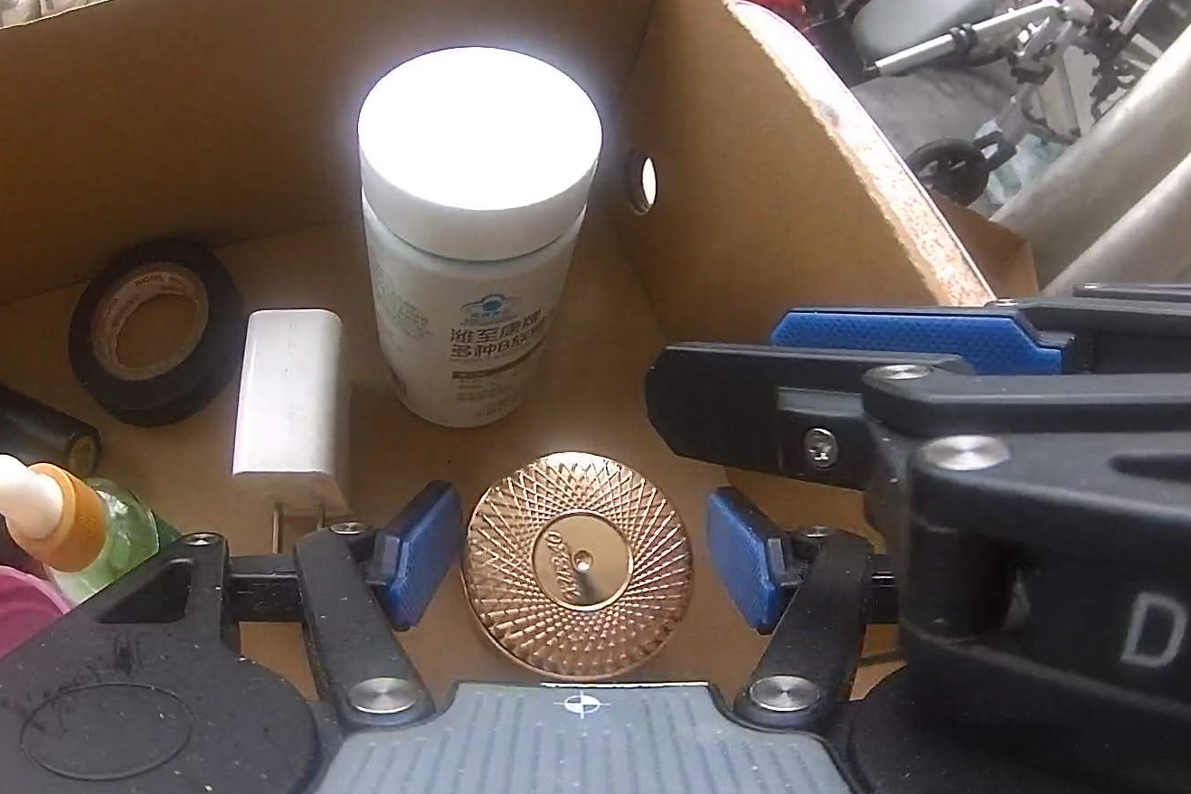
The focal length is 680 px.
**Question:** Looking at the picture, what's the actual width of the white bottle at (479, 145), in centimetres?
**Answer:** 5.0

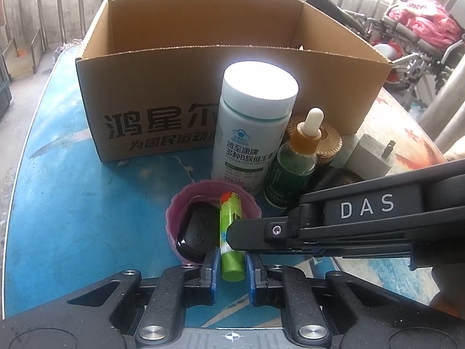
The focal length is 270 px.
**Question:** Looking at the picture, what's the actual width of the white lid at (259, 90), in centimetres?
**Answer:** 4.5

